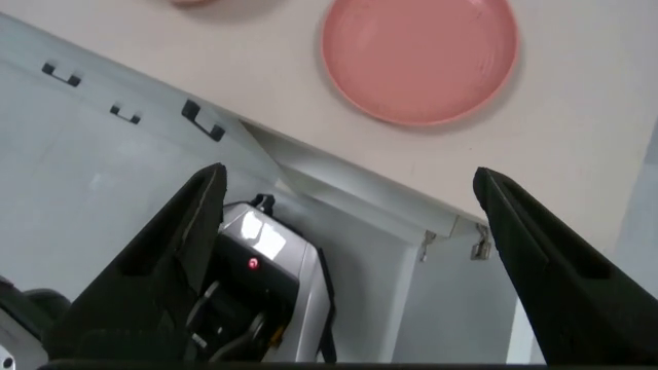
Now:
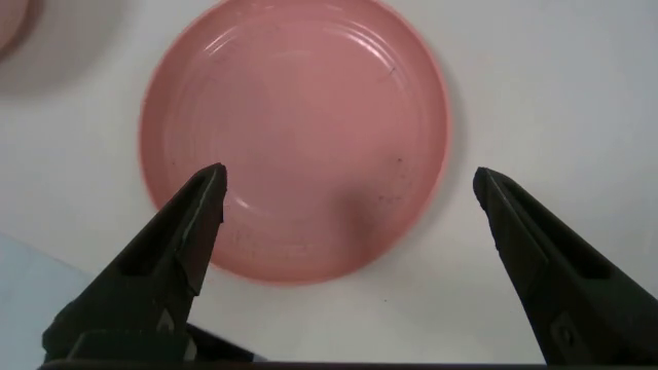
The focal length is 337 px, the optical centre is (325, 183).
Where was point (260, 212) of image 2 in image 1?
[382, 100]
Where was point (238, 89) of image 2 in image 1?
[368, 24]
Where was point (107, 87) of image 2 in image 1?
[276, 18]
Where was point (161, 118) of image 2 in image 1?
[322, 34]
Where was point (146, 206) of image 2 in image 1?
[303, 92]
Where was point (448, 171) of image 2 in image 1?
[509, 84]
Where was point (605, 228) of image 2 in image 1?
[616, 126]
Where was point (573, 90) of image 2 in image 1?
[598, 40]
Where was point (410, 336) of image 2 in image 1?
hidden
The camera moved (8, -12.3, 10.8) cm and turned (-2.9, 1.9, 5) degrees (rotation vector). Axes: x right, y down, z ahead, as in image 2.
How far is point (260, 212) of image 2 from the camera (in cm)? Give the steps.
In image 1: (382, 100)
Lens distortion: small
Without the rotation = (382, 100) rotated by (2.9, -1.9, -5) degrees = (363, 78)
Disparity in y = 78 − 212 = -134 px
Pixels from centre = 78 − 183 = -105 px
Depth = (focal length × move down − pixels from centre × move ahead) ÷ disparity = (337 × (-12.3) − (-105) × 10.8) ÷ (-134) = (-4145.1 − (-1134)) ÷ (-134) = -3011.1 ÷ (-134) = 22.5 cm
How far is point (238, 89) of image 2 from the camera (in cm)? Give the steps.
In image 1: (368, 24)
Lens distortion: small
Without the rotation = (368, 24) rotated by (2.9, -1.9, -5) degrees = (343, 0)
Disparity in x = 343 − 238 = 105 px
Pixels from centre = 343 − 325 = 18 px
Depth = (focal length × move right − pixels from centre × move ahead) ÷ disparity = (337 × 8 − 18 × 10.8) ÷ 105 = (2696 − 194.4) ÷ 105 = 2501.6 ÷ 105 = 23.8 cm
